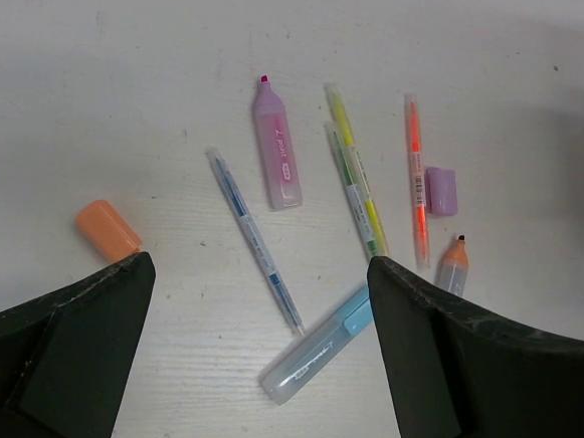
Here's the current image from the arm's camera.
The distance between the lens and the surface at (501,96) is 0.40 meters.
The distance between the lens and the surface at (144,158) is 0.27 meters.
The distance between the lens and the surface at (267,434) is 0.29 meters.
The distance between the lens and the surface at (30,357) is 0.07 meters.
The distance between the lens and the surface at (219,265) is 0.28 meters.
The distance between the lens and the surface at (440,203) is 0.35 meters.
